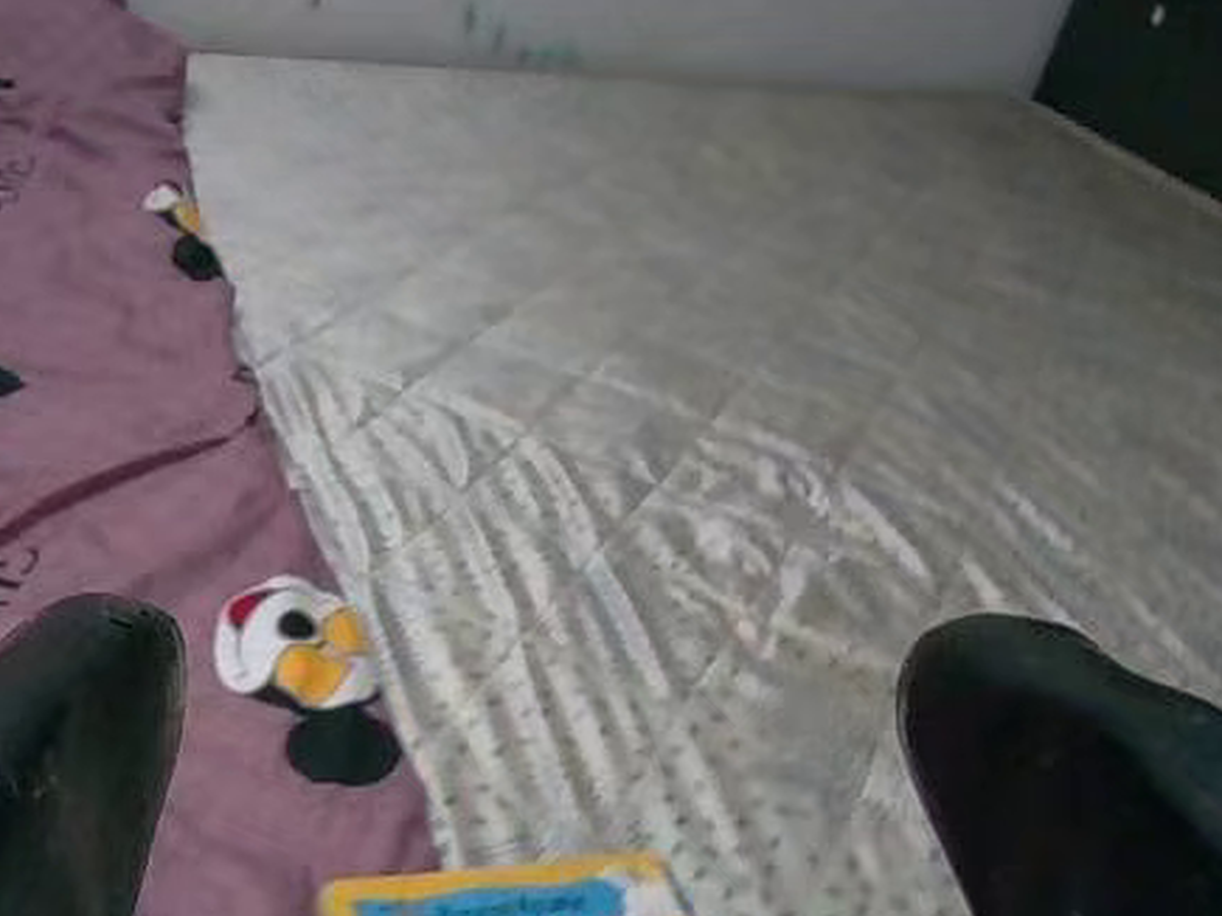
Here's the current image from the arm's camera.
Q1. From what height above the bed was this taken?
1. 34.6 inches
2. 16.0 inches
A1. 2. 16.0 inches

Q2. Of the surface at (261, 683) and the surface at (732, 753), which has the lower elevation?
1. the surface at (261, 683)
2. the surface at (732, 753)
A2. 2. the surface at (732, 753)

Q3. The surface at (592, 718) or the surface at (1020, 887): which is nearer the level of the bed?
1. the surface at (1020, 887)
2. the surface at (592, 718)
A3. 2. the surface at (592, 718)

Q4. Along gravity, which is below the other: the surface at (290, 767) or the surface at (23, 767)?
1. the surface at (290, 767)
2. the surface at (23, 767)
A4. 1. the surface at (290, 767)

